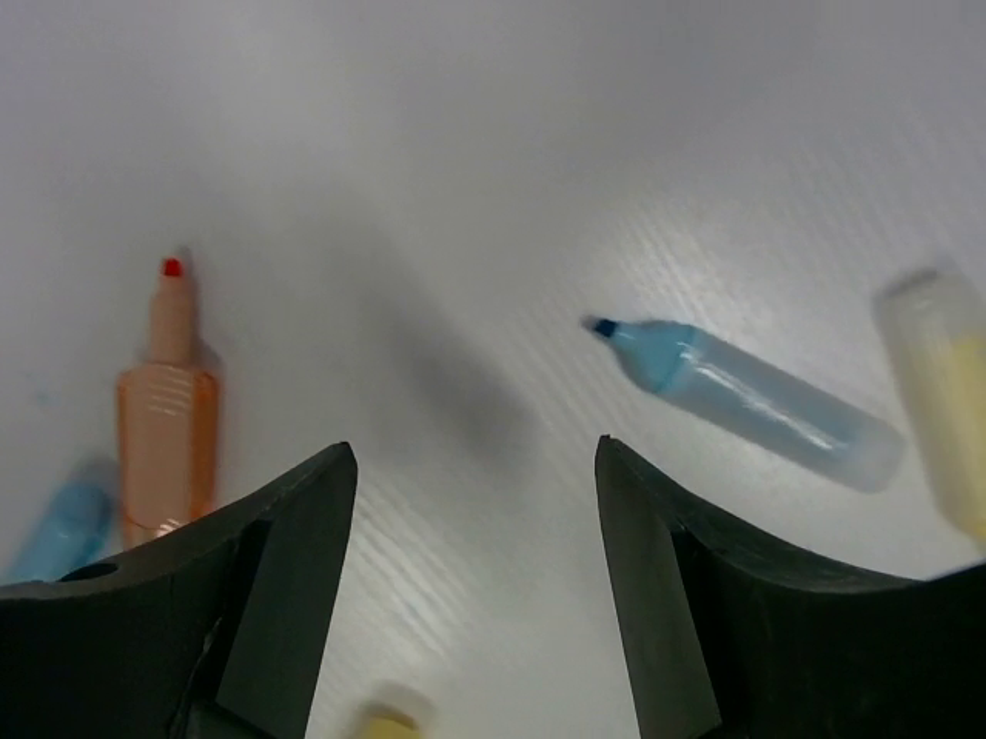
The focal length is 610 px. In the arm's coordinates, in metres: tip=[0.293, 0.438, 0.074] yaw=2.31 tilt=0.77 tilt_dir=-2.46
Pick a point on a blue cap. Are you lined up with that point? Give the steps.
Blue cap: at (62, 531)
Spot straight below the gripper: (473, 424)
Offset right in the image ≈ -0.123 m
Offset up in the image ≈ -0.030 m
Image right, in the arm's axes = (cos(yaw), sin(yaw)) = (cos(2.31), sin(2.31)) = (-0.674, 0.739)
Image up, in the arm's axes = (-sin(yaw), cos(yaw)) = (-0.739, -0.674)
Move = offset right × image right + offset up × image up = -0.123 × (-0.674, 0.739) + (-0.030) × (-0.739, -0.674) = (0.105, -0.071) m
Goal = tip + move = (0.293, 0.438) + (0.105, -0.071) = (0.398, 0.367) m
Distance to move = √(0.105² + (-0.071)²) = 0.127 m
Lined up (within 0.02 m)? 0.127 ≥ 0.02, so no
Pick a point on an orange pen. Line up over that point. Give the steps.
Orange pen: at (167, 416)
Spot straight below the gripper: (473, 424)
Offset right in the image ≈ -0.087 m
Offset up in the image ≈ 0.005 m
Image right, in the arm's axes = (cos(yaw), sin(yaw)) = (cos(2.31), sin(2.31)) = (-0.674, 0.739)
Image up, in the arm's axes = (-sin(yaw), cos(yaw)) = (-0.739, -0.674)
Move = offset right × image right + offset up × image up = -0.087 × (-0.674, 0.739) + 0.005 × (-0.739, -0.674) = (0.055, -0.068) m
Goal = tip + move = (0.293, 0.438) + (0.055, -0.068) = (0.348, 0.370) m
Distance to move = √(0.055² + (-0.068)²) = 0.087 m
Lined up before moving (within 0.02 m)? 0.087 ≥ 0.02, so no
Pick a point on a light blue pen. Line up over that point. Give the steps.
Light blue pen: at (755, 404)
Spot straight below the gripper: (473, 424)
Offset right in the image ≈ 0.085 m
Offset up in the image ≈ 0.005 m
Image right, in the arm's axes = (cos(yaw), sin(yaw)) = (cos(2.31), sin(2.31)) = (-0.674, 0.739)
Image up, in the arm's axes = (-sin(yaw), cos(yaw)) = (-0.739, -0.674)
Move = offset right × image right + offset up × image up = 0.085 × (-0.674, 0.739) + 0.005 × (-0.739, -0.674) = (-0.061, 0.059) m
Goal = tip + move = (0.293, 0.438) + (-0.061, 0.059) = (0.232, 0.497) m
Distance to move = √((-0.061)² + 0.059²) = 0.085 m
Lined up before moving (within 0.02 m)? 0.085 ≥ 0.02, so no
